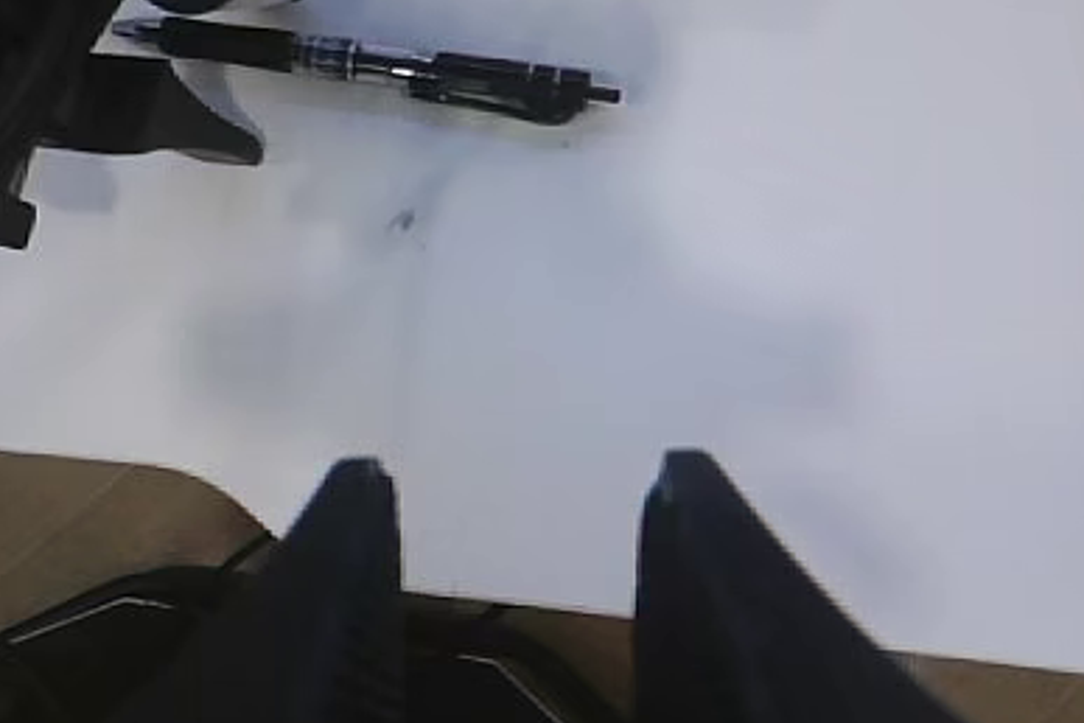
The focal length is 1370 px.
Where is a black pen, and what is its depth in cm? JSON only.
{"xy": [544, 93], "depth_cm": 37.1}
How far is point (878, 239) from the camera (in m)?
0.360
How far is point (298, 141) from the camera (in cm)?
38.7
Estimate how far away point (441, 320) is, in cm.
37.1
